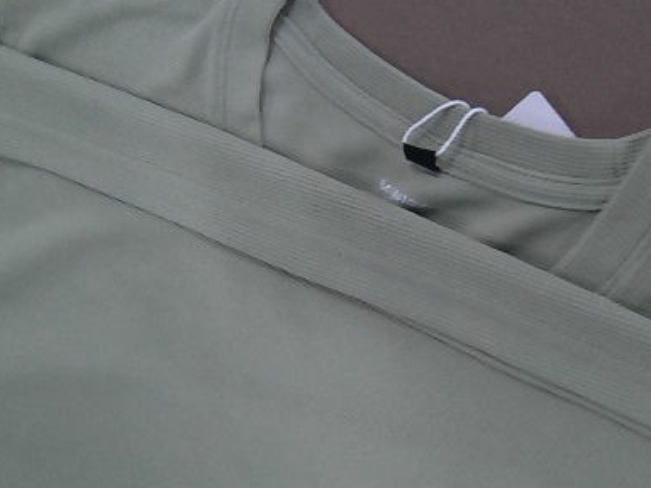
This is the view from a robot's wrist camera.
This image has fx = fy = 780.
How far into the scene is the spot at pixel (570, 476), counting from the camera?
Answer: 29.8 centimeters
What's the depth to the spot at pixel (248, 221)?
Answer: 35.2 centimeters
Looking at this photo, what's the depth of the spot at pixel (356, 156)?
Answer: 33.4 centimeters
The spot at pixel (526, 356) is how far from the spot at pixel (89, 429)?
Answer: 22.4 centimeters
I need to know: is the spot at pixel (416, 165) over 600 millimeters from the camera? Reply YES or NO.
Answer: NO
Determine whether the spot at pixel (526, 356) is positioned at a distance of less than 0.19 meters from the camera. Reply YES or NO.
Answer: NO
